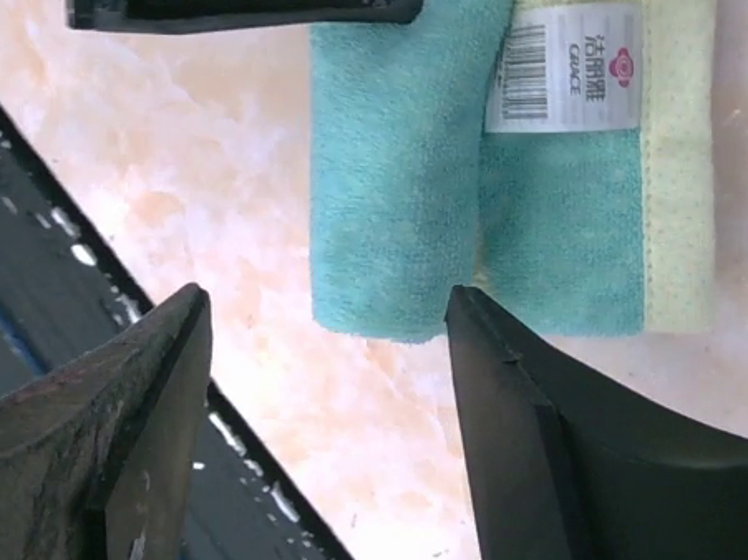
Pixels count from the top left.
- From the camera, how far is the towel seen at (599,194)? (Unit: inches) Tell me briefly.
- It's roughly 7.3 in from the lens.
- Any idea how wide the barcode label seen at (566,86) is? (Unit: inches) Tell me briefly.
- roughly 1.4 in
- Straight-line distance, the towel seen at (599,194) to the barcode label seen at (566,86)? (Unit: inches) Tell me briefly.
- I get 1.2 in.
